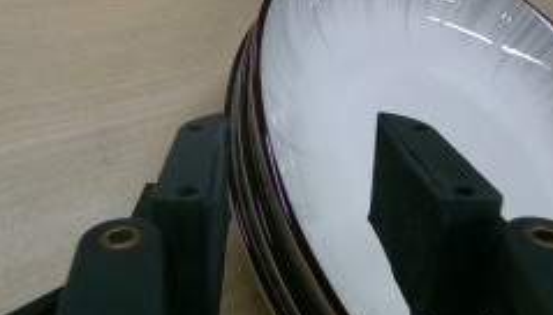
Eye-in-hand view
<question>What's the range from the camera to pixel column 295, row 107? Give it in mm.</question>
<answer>Around 166 mm.</answer>
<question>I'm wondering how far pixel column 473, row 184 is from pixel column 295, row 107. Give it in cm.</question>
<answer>Around 9.5 cm.</answer>
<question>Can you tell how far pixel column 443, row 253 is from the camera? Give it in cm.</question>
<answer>Around 7.5 cm.</answer>
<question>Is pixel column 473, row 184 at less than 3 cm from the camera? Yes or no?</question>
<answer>No.</answer>
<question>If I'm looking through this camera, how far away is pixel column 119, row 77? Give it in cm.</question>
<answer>Around 15.7 cm.</answer>
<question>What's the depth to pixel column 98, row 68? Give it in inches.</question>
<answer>Around 6.1 in.</answer>
